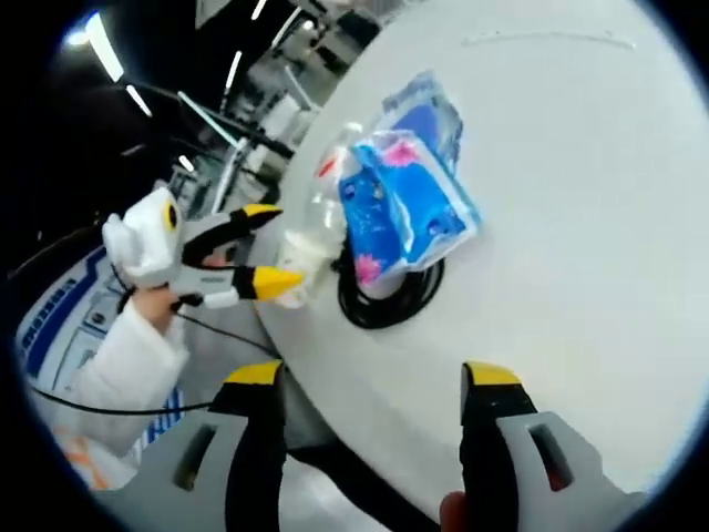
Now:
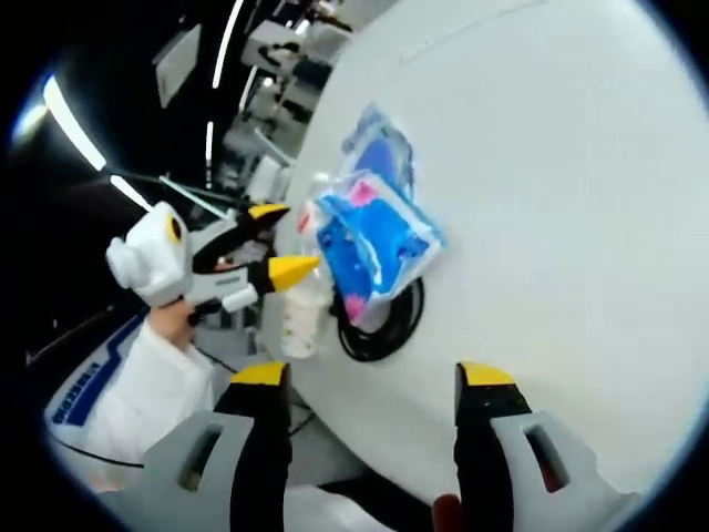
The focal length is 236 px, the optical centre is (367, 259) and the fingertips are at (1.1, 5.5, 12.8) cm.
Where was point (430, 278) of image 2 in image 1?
[455, 257]
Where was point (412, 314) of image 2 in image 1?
[427, 289]
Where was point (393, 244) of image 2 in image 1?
[428, 215]
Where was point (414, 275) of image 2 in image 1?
[446, 252]
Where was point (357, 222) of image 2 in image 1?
[392, 181]
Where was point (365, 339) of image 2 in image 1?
[365, 304]
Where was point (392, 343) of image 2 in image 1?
[398, 314]
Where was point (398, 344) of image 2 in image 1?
[402, 316]
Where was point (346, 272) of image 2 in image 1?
[364, 229]
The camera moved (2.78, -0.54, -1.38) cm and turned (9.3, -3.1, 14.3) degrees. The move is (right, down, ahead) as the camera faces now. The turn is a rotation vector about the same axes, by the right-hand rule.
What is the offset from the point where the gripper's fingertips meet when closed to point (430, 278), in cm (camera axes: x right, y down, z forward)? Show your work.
Same point in image 1: (455, 257)
Lens distortion: small
With the camera's turn undone = (455, 257) rotated by (-9.3, 3.1, -14.3) degrees = (472, 272)
Shift in x = 472 - 430 = 42 px
Pixels from centre = 472 - 367 = 105 px
Depth = (focal length · move right - pixels from centre · move ahead) / shift = (236 · 2.78 - 105 · (-1.38)) / 42 = (656.08 - (-144.9)) / 42 = 800.98 / 42 = 19.1 cm
Right of the camera = (x - centre x) · depth / focal length = (430 - 367) · 19.1 / 236 = 5.1 cm
Down from the camera = (y - centre y) · depth / focal length = (278 - 259) · 19.1 / 236 = 1.5 cm
From the fingertips = (right, down, depth) - fingertips = (5.1, 1.5, 19.1) - (1.1, 5.5, 12.8) = (4.0, -4.0, 6.3) cm
Is that point where the fingertips would close? no
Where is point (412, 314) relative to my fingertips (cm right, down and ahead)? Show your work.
Same point in image 1: (427, 289)
Lens distortion: small
With the camera's turn undone = (427, 289) rotated by (-9.3, 3.1, -14.3) degrees = (453, 311)
Shift in x = 453 - 412 = 41 px
Pixels from centre = 453 - 367 = 86 px
Depth = (focal length · move right - pixels from centre · move ahead) / shift = (236 · 2.78 - 86 · (-1.38)) / 41 = (656.08 - (-118.68)) / 41 = 774.76 / 41 = 18.9 cm
Right of the camera = (x - centre x) · depth / focal length = (412 - 367) · 18.9 / 236 = 3.6 cm
Down from the camera = (y - centre y) · depth / focal length = (314 - 259) · 18.9 / 236 = 4.4 cm
From the fingertips = (right, down, depth) - fingertips = (3.6, 4.4, 18.9) - (1.1, 5.5, 12.8) = (2.5, -1.1, 6.1) cm
Is that point where the fingertips would close? no
